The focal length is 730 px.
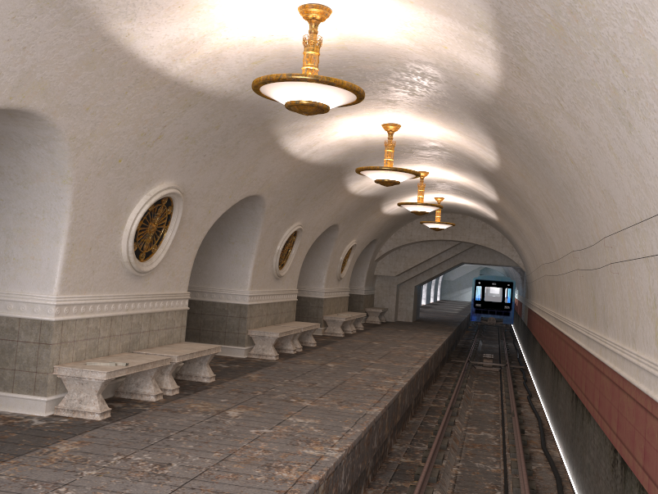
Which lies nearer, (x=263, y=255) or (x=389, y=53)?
(x=389, y=53)

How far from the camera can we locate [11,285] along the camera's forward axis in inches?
305

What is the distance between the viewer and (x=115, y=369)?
7.72 metres

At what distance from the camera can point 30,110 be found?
6178 millimetres

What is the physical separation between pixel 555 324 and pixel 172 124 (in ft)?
27.8

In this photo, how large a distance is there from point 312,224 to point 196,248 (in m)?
5.42

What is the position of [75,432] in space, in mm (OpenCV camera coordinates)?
(-2383, 1747, 6953)

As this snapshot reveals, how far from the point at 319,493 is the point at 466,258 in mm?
22066

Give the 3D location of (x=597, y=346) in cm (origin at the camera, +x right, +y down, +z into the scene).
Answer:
(294, 110, 791)

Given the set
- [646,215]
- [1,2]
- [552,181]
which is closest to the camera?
[646,215]

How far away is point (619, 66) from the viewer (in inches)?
150

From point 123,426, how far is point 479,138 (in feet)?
19.3

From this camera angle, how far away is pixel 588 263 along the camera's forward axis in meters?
8.14

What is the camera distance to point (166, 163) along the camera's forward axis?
28.5 feet

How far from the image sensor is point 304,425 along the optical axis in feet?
26.1

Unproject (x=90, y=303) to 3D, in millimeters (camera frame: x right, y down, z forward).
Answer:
(-2671, 631, 8235)

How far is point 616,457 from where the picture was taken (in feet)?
22.9

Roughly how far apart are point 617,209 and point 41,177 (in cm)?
542

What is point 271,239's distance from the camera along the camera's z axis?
13933 mm

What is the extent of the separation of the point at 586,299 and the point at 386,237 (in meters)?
16.2

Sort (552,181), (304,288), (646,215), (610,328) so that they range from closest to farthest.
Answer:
1. (646,215)
2. (610,328)
3. (552,181)
4. (304,288)

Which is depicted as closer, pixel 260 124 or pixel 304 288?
pixel 260 124

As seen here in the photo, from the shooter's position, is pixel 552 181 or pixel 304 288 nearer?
pixel 552 181
